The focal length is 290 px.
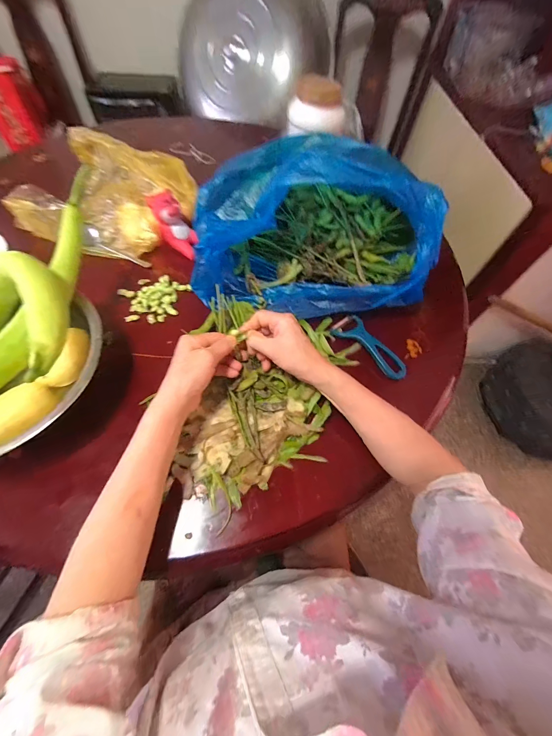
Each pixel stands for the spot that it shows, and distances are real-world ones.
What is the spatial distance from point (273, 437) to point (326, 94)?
2.643ft

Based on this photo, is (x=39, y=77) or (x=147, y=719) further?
(x=39, y=77)

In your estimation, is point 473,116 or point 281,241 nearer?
point 281,241

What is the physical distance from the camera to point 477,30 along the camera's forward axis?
1.029m

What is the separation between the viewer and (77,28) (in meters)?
1.201

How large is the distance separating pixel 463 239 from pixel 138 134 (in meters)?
1.381

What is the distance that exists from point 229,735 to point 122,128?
120.1 centimetres

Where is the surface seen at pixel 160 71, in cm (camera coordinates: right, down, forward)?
(-54.4, -139.7, 135.2)

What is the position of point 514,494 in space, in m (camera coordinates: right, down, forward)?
(0.993, 0.529, 1.197)

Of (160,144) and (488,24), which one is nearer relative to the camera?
(160,144)

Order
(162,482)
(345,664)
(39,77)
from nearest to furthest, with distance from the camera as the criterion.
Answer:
(345,664) → (162,482) → (39,77)

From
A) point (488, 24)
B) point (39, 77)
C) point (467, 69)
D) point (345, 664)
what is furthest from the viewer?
point (39, 77)

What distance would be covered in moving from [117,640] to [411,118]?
77.69 inches

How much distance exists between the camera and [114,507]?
28.2cm

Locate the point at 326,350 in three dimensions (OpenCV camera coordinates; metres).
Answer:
(0.083, -0.029, 0.475)

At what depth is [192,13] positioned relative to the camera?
1.136 m

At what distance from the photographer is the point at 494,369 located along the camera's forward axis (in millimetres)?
1178

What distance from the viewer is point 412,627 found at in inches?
9.36

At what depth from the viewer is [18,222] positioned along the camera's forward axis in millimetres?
580

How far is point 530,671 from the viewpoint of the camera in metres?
0.179

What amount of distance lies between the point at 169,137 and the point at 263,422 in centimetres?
96.4

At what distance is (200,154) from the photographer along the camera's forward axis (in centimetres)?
78.4

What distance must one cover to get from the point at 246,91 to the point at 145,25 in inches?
23.74
